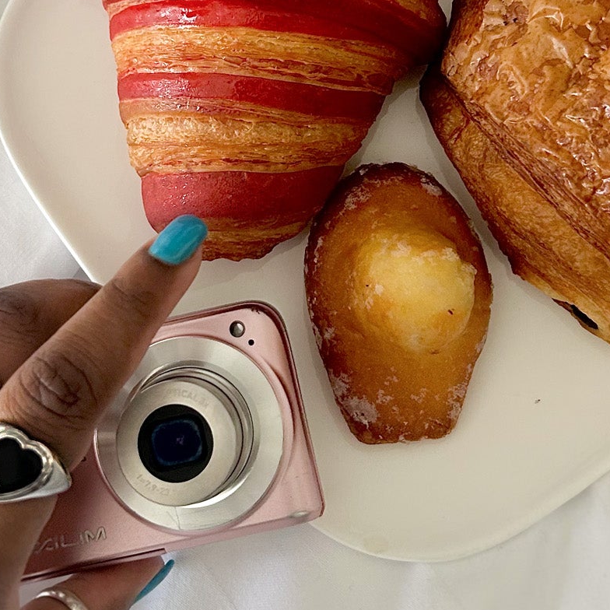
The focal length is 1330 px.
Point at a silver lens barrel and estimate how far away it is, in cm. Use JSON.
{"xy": [226, 422], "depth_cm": 34.3}
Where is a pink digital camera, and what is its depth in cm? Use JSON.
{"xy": [191, 446], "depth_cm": 34.2}
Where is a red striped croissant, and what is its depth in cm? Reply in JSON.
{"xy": [261, 1], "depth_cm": 33.6}
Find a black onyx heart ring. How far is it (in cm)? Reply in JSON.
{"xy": [14, 462], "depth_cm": 28.6}
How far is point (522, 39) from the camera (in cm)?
33.5
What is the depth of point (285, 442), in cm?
34.6
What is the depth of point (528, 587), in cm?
39.3
